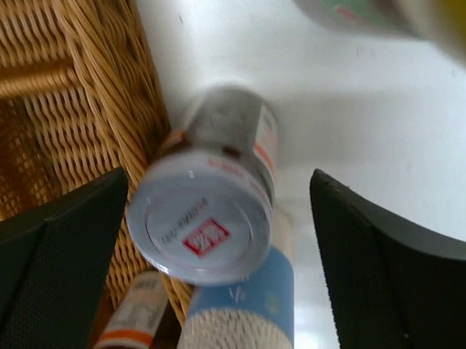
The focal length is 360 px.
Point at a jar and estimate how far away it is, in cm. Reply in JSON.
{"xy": [199, 212], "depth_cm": 14.2}
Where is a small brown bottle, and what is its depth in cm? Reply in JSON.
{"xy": [142, 323], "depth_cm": 23.4}
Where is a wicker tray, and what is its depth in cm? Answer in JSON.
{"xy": [35, 15], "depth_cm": 20.6}
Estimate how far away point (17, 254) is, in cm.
7.4
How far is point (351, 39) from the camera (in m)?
0.194
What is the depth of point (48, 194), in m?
0.251
